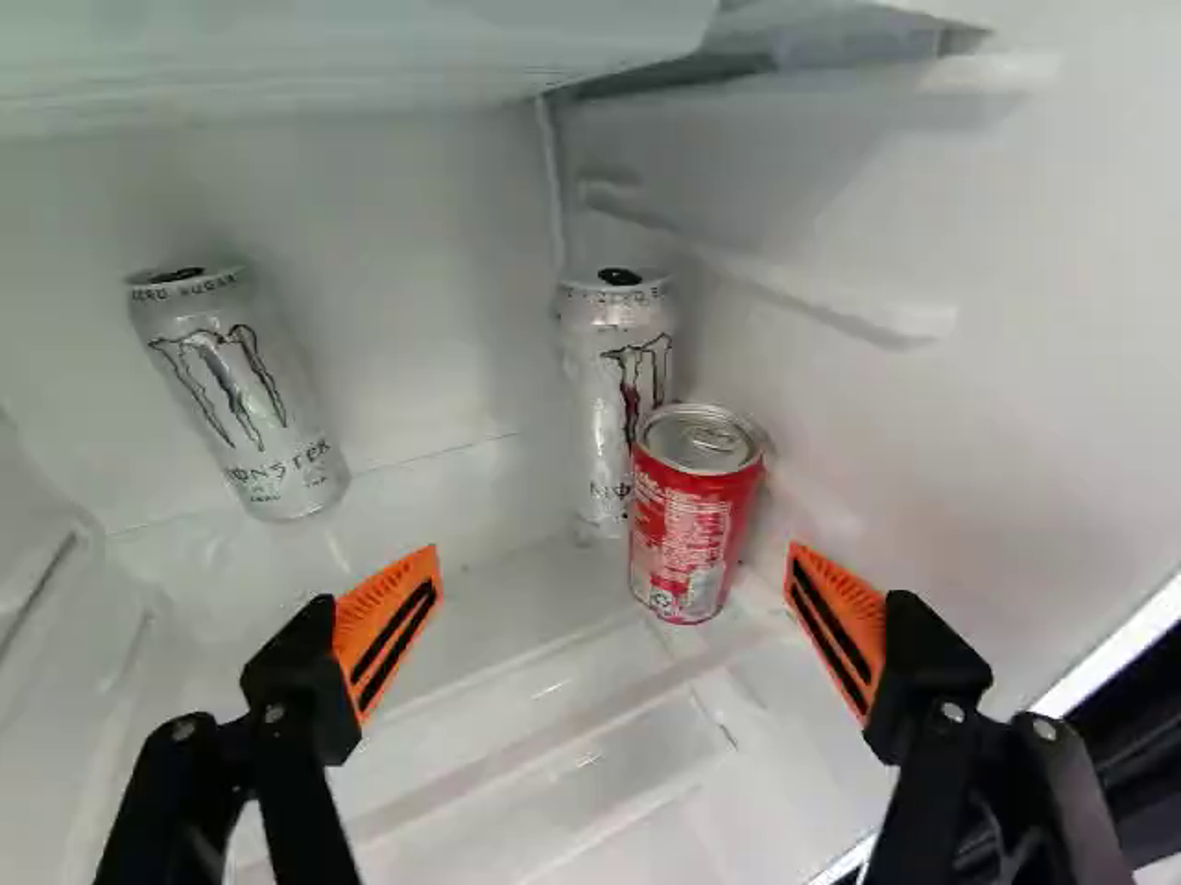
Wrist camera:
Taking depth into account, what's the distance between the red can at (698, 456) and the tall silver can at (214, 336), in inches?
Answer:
9.8 inches
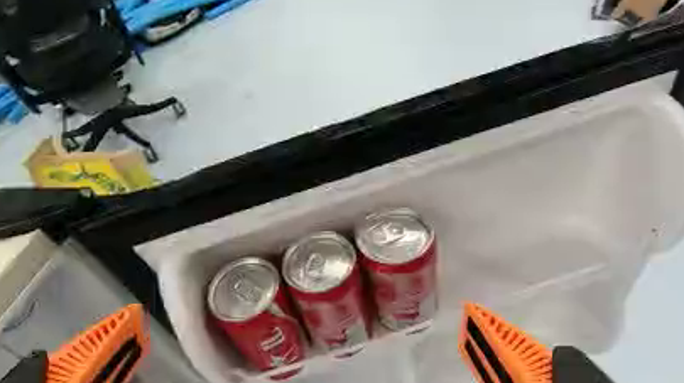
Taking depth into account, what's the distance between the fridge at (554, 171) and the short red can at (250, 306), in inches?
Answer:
9.8 inches
